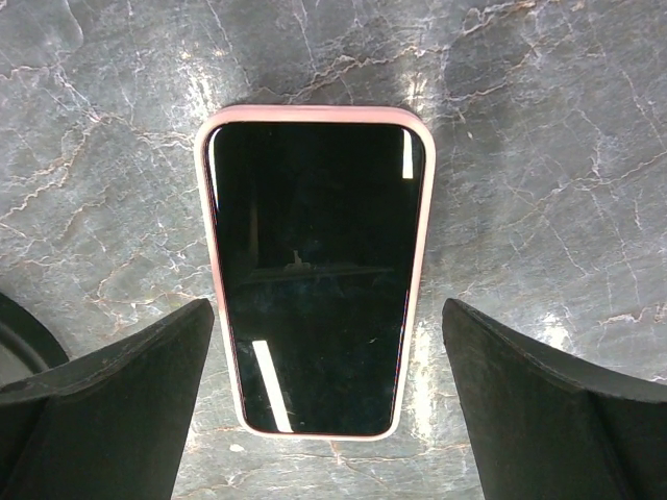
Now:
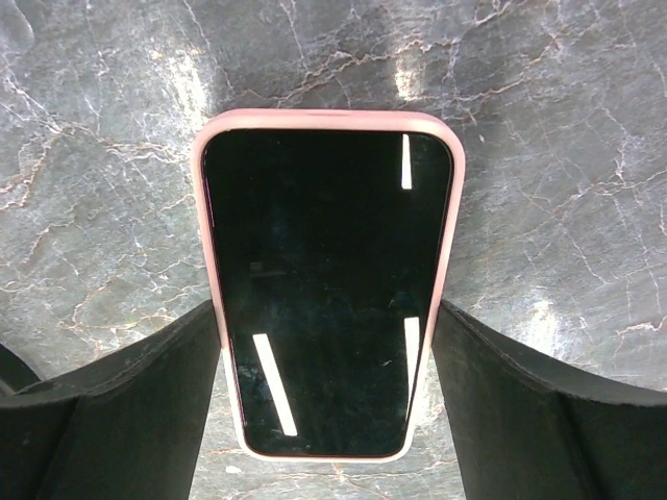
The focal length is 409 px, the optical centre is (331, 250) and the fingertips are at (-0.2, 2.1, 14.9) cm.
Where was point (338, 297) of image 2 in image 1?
[326, 276]
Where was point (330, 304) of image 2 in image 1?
[319, 283]
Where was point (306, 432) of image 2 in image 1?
[300, 409]
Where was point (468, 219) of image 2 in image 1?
[458, 209]
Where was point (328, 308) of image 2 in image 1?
[317, 286]
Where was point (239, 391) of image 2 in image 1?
[237, 367]
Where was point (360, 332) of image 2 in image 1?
[347, 310]
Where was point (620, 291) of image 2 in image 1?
[601, 282]
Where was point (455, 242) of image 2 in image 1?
[446, 230]
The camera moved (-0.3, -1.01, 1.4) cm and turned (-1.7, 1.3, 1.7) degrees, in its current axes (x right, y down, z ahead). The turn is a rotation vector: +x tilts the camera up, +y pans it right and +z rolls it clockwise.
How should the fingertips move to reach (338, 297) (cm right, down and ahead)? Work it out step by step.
Match in image 1: (326, 276)
Lens distortion: small
With the camera's turn undone = (326, 276) rotated by (1.7, -1.3, -1.7) degrees = (317, 264)
Parallax in y = 264 - 297 = -33 px
Pixels from centre = 264 - 250 = 14 px
Depth = (focal length × move down - pixels from centre × move ahead) / parallax = (409 × (-1.01) - 14 × 1.4) / (-33) = (-413.09 - 19.6) / (-33) = -432.69 / (-33) = 13.1 cm
Right of the camera = (x - centre x) × depth / focal length = (338 - 331) × 13.1 / 409 = 0.2 cm
Down from the camera = (y - centre y) × depth / focal length = (297 - 250) × 13.1 / 409 = 1.5 cm
Offset = (right, down, depth) - fingertips = (0.2, 1.5, 13.1) - (-0.2, 2.1, 14.9) = (0.4, -0.6, -1.8) cm
Would closing now pinch that exact spot? maybe
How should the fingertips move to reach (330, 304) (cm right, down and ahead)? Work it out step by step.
Match in image 1: (319, 283)
Lens distortion: small
With the camera's turn undone = (319, 283) rotated by (1.7, -1.3, -1.7) degrees = (311, 271)
Parallax in y = 271 - 304 = -33 px
Pixels from centre = 271 - 250 = 21 px
Depth = (focal length × move down - pixels from centre × move ahead) / parallax = (409 × (-1.01) - 21 × 1.4) / (-33) = (-413.09 - 29.4) / (-33) = -442.49 / (-33) = 13.4 cm
Right of the camera = (x - centre x) × depth / focal length = (330 - 331) × 13.4 / 409 = 0.0 cm
Down from the camera = (y - centre y) × depth / focal length = (304 - 250) × 13.4 / 409 = 1.8 cm
Offset = (right, down, depth) - fingertips = (0.0, 1.8, 13.4) - (-0.2, 2.1, 14.9) = (0.2, -0.3, -1.5) cm
Would closing now pinch that exact spot? maybe
